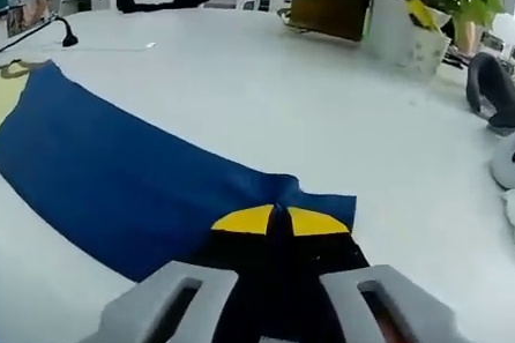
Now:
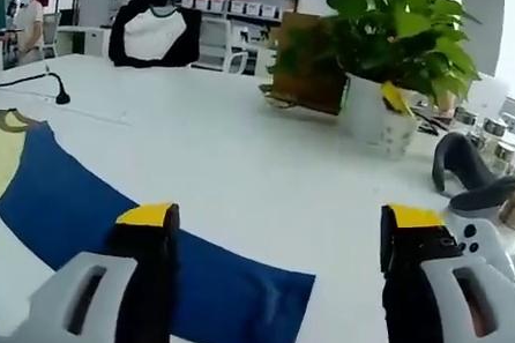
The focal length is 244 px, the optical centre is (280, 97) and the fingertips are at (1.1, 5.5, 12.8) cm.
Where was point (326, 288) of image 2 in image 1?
[367, 206]
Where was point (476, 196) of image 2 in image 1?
[514, 115]
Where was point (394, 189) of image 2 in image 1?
[430, 106]
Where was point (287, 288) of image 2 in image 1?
[331, 211]
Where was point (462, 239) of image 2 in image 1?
[514, 151]
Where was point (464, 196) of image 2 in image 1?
[502, 114]
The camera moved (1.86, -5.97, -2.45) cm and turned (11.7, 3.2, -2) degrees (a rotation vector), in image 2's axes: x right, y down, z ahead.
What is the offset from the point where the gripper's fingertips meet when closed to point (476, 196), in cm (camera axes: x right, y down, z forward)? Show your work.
In image 1: (514, 115)
Lens distortion: too large to triangulate
Depth: about 21.6 cm
Right of the camera: about 25.1 cm
Down from the camera: about 12.8 cm
From the fingertips = (right, down, depth) - fingertips = (25.1, 12.8, 21.6) - (1.1, 5.5, 12.8) = (24.0, 7.3, 8.8) cm
If I closed now, would that point be between the fingertips? no
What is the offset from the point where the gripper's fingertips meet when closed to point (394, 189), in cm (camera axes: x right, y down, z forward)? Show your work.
In image 1: (430, 106)
Lens distortion: too large to triangulate
Depth: about 31.2 cm
Right of the camera: about 16.8 cm
Down from the camera: about 13.7 cm
From the fingertips = (right, down, depth) - fingertips = (16.8, 13.7, 31.2) - (1.1, 5.5, 12.8) = (15.7, 8.2, 18.4) cm
If I closed now, would that point be between the fingertips? no
